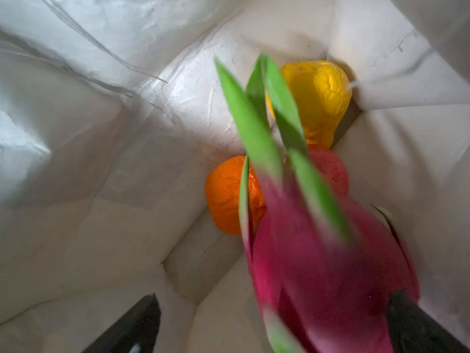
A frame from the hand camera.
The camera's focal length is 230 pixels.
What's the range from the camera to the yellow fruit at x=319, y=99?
0.170 meters

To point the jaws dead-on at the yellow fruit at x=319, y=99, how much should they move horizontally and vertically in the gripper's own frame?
Right by 0.040 meters / up by 0.055 meters

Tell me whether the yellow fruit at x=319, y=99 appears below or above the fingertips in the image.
Above

